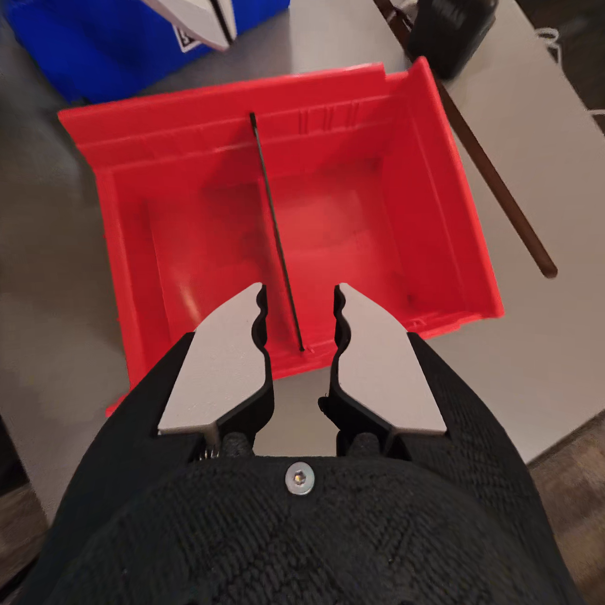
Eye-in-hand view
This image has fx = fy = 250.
Which is further off, the red bin at 425,183 or the point at 354,12?
point at 354,12
Which is further off, the table at 540,164 or the point at 374,340?
table at 540,164
Which is further off, the point at 161,230 or the point at 85,463?
point at 161,230
Which is further off, the point at 384,251 or the point at 209,148?
point at 384,251
What depth does the camera see the point at 124,56 at, in millimetres? Leave out the unit.
251
Measure how far the red bin at 425,183 and the table at 540,164 are from each other. Measure in millimetres. Leave out the unit.
215
